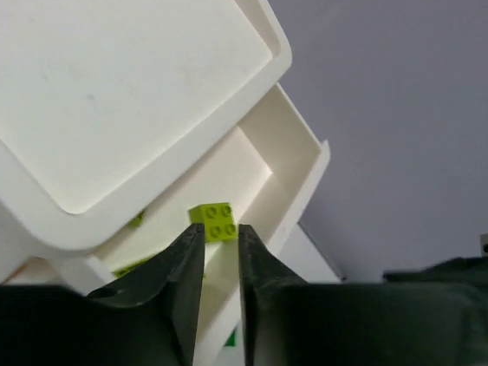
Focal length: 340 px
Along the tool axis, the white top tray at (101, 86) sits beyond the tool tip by three inches.
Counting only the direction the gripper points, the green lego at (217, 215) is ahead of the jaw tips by three inches.
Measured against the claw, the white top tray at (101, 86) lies left.
